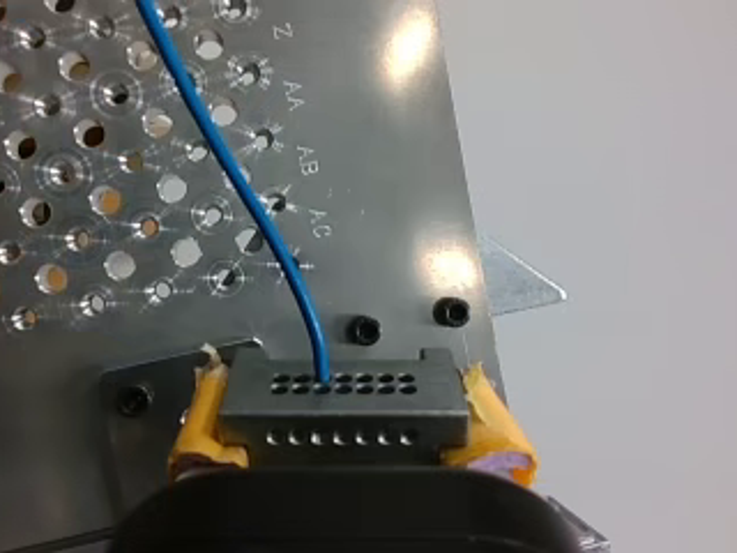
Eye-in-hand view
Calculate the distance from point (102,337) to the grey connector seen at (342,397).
11.4 centimeters.

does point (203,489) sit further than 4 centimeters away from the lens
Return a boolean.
True

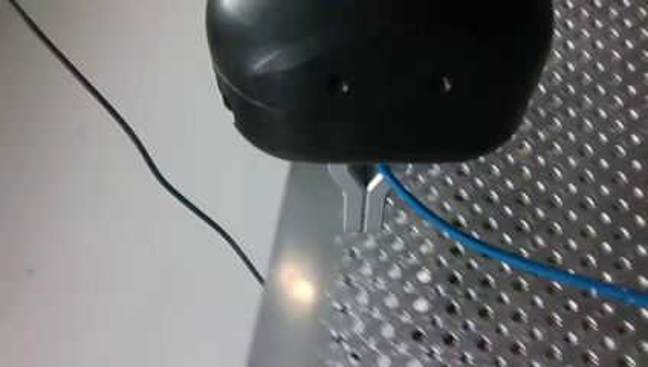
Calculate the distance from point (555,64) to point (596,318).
18.7 centimeters.

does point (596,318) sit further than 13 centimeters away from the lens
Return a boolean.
True

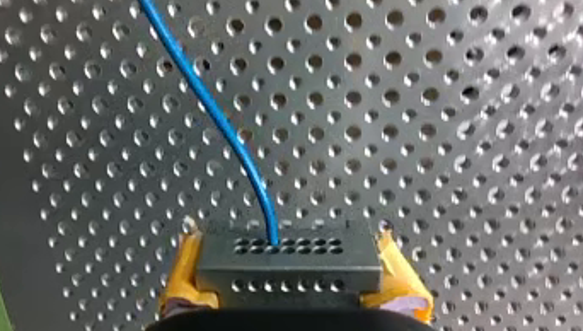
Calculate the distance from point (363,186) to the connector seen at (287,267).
18.4 centimeters.

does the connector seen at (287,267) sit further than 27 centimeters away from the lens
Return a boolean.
False

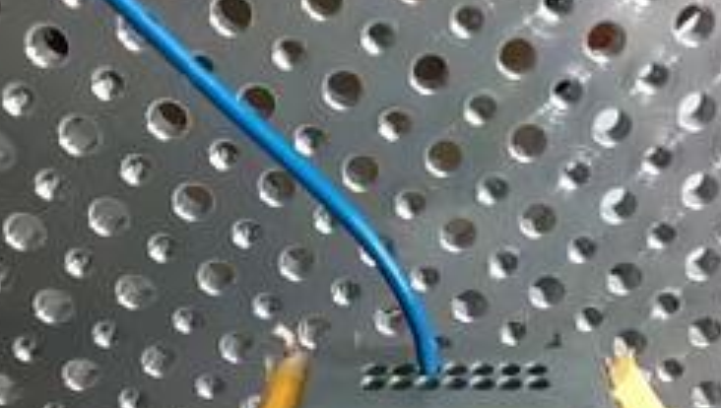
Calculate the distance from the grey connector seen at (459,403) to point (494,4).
10.7 centimeters.

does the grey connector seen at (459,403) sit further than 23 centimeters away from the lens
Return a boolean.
False

